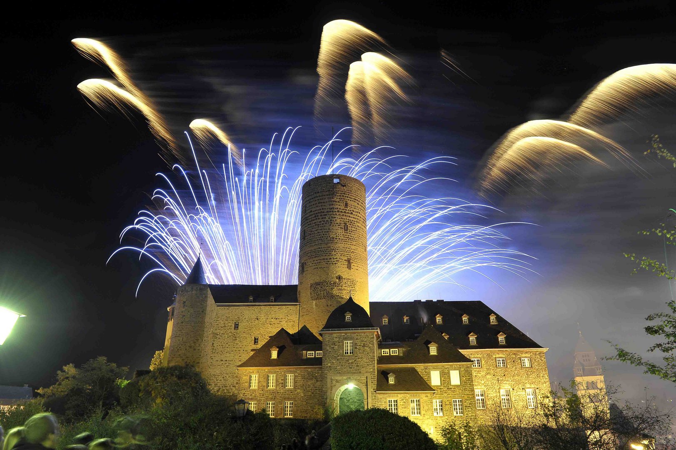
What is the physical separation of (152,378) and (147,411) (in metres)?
9.79

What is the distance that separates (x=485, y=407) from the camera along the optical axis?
111ft

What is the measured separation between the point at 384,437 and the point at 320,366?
656 inches

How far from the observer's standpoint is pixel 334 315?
1235 inches

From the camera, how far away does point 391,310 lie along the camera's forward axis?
4184cm

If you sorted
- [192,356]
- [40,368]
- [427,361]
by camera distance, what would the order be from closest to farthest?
[427,361] < [192,356] < [40,368]

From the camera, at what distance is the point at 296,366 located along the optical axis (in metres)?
31.4

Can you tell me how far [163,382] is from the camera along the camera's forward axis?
3253 cm

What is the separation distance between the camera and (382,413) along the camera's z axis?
16.5 meters

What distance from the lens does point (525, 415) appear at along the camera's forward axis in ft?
111

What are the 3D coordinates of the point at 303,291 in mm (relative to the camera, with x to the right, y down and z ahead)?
(-3068, 5859, 39656)

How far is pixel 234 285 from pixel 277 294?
450cm

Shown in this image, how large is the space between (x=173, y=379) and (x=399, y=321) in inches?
766

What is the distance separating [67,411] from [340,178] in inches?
1152

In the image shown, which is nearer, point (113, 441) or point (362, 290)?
point (113, 441)

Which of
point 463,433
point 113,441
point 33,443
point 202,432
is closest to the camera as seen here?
point 33,443

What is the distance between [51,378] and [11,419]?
38051 mm

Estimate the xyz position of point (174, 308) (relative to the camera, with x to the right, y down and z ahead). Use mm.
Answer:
(-16817, 8537, 45906)

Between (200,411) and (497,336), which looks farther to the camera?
(497,336)

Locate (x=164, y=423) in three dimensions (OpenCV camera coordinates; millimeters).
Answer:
(-6907, 7928, 17812)

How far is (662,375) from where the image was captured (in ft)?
32.6

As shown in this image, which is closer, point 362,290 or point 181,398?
point 181,398

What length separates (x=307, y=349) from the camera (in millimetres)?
32719
